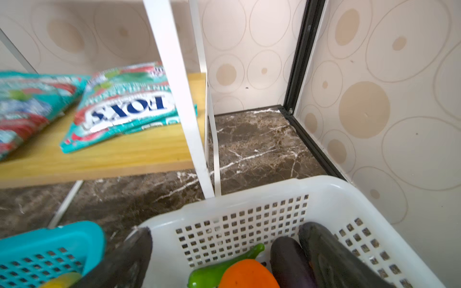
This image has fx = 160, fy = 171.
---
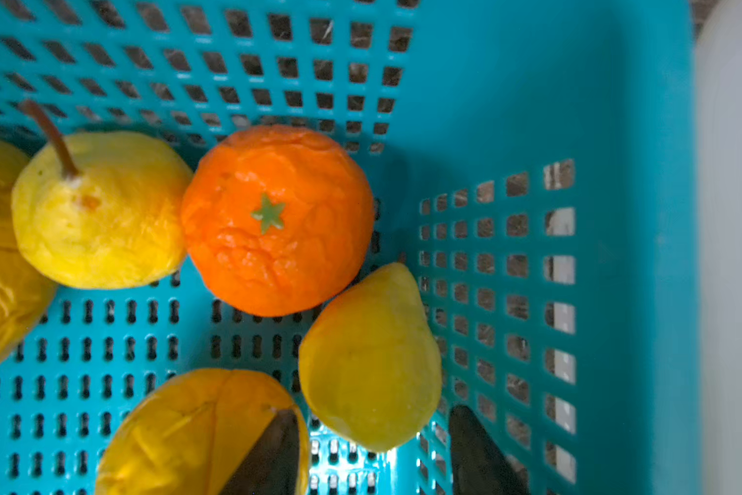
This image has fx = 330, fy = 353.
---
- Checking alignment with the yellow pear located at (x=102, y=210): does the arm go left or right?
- left
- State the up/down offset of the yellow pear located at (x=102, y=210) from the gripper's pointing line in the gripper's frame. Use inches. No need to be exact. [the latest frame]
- 2 in up
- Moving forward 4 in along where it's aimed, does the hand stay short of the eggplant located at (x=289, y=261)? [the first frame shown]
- nope
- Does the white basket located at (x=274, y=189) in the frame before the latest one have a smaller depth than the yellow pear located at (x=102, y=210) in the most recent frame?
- nope
